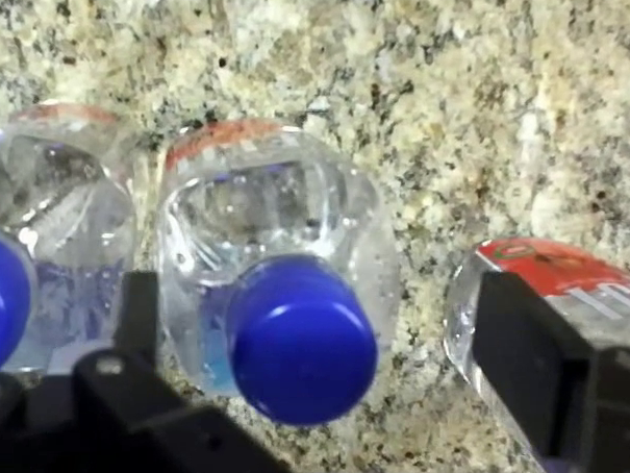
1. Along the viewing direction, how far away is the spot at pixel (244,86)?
315 mm, roughly.
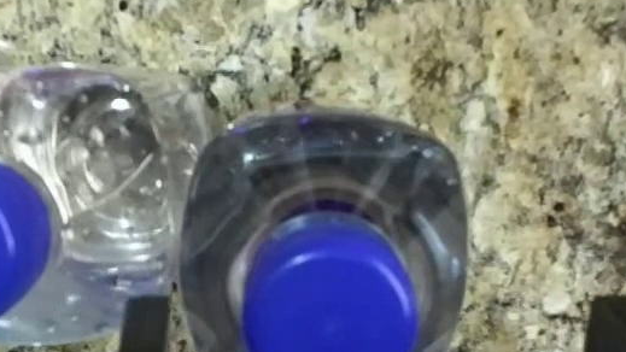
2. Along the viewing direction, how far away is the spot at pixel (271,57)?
320 mm, roughly.
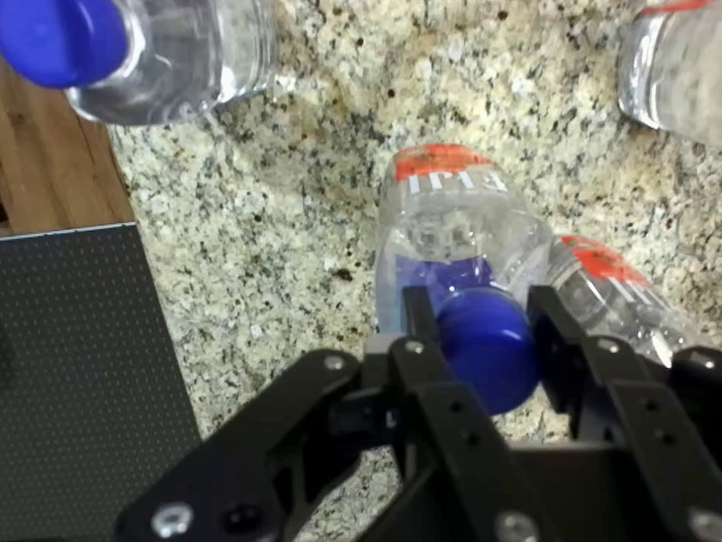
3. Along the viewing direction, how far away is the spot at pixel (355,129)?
336 mm, roughly.
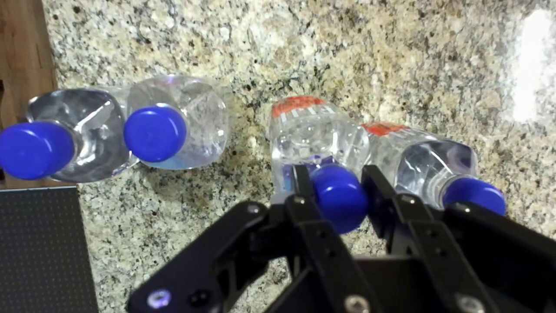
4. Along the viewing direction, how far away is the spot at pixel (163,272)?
89 mm, roughly.
